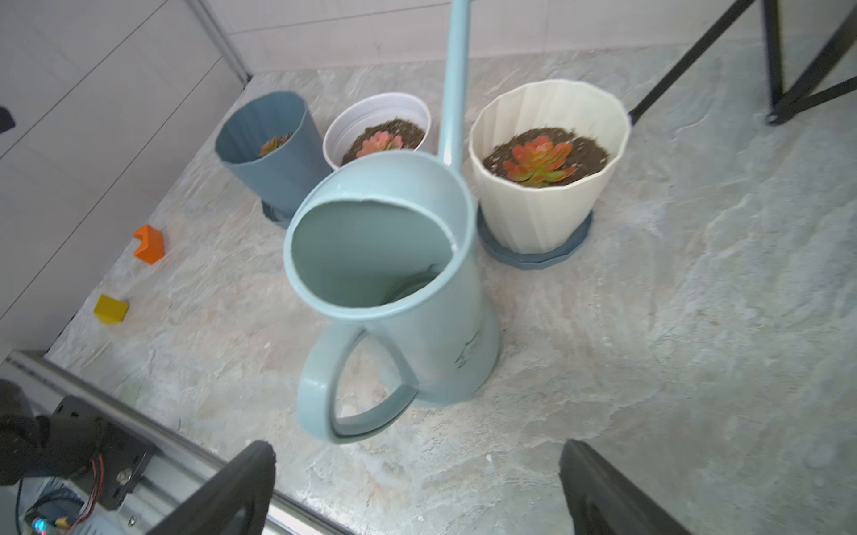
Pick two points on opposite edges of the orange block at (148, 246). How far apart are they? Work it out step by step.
True span ~ 6.9 cm
Edges: (148, 224), (149, 263)
Span in the image = sqrt((149 - 148)**2 + (263 - 224)**2) = 39 px
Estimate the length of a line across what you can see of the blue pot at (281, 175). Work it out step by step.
True span ~ 12.3 cm
Edges: (245, 183), (309, 113)
Span in the image = sqrt((309 - 245)**2 + (183 - 113)**2) = 95 px
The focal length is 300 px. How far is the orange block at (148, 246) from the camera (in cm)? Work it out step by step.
Depth = focal length * true span / span in the image = 300 * 6.9 / 39 = 53.1 cm
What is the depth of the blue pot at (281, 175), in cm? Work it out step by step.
Depth = focal length * true span / span in the image = 300 * 12.3 / 95 = 38.8 cm
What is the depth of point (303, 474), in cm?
32.4
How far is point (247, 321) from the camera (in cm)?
42.9
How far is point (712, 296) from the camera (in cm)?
30.5
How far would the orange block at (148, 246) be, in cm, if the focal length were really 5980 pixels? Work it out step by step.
Depth = focal length * true span / span in the image = 5980 * 6.9 / 39 = 1058.0 cm
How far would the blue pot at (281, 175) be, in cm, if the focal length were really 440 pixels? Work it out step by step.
Depth = focal length * true span / span in the image = 440 * 12.3 / 95 = 57.0 cm
